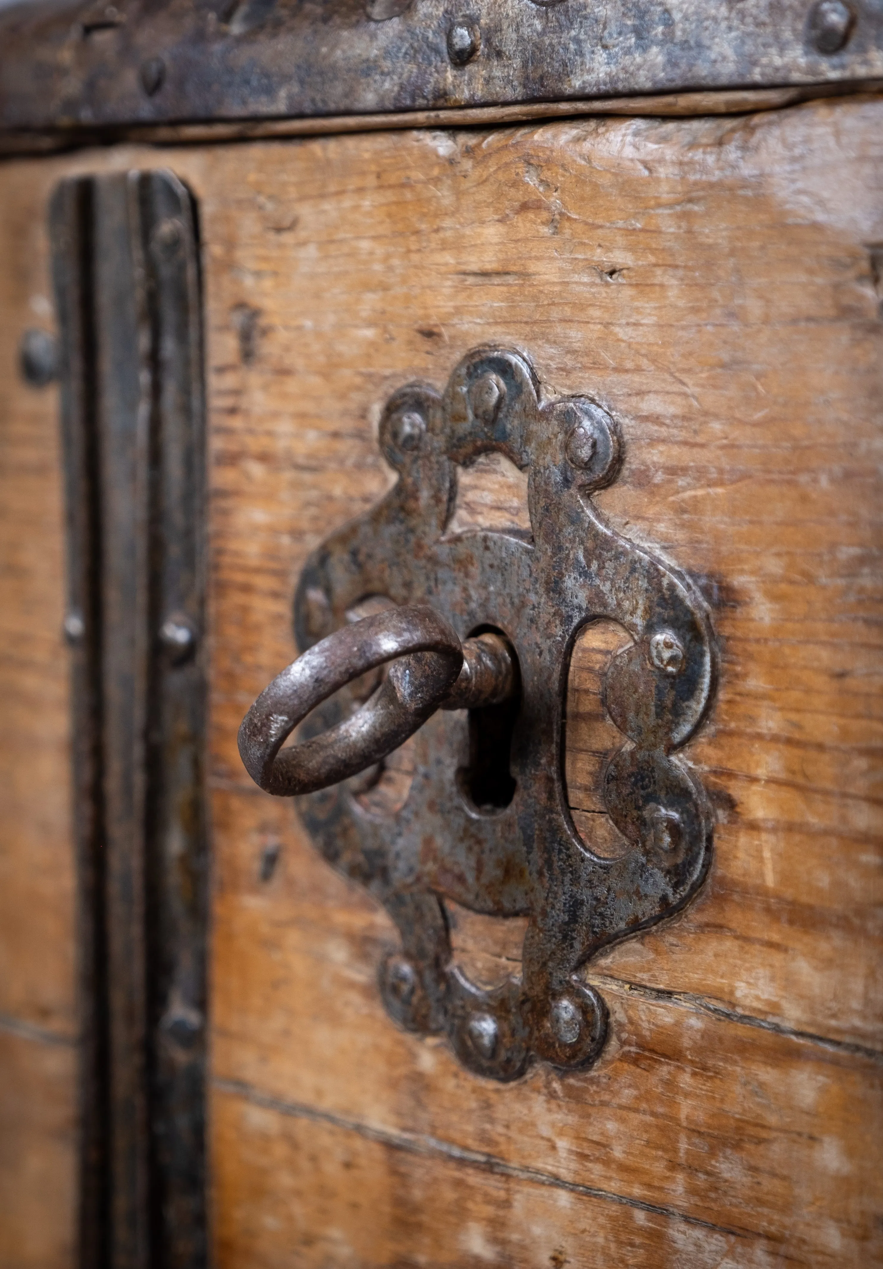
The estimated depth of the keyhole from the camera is 0.366 meters.
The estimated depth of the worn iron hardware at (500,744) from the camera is 0.367 meters.
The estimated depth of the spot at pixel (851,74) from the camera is 0.306 meters.
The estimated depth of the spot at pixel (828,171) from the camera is 0.316 meters.
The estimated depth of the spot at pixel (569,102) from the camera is 0.336 meters.
